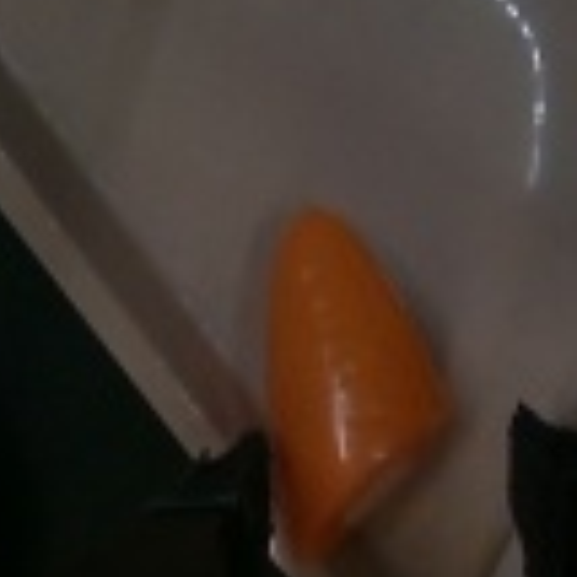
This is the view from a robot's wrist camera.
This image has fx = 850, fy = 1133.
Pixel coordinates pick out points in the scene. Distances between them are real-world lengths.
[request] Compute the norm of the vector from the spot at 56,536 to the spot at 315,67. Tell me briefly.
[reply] approx 3.6 inches
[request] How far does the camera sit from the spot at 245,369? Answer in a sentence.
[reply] The camera is 6.9 inches from the spot at 245,369.
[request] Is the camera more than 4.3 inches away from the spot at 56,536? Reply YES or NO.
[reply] YES
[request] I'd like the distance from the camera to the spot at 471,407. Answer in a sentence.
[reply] It's 7.0 inches away.
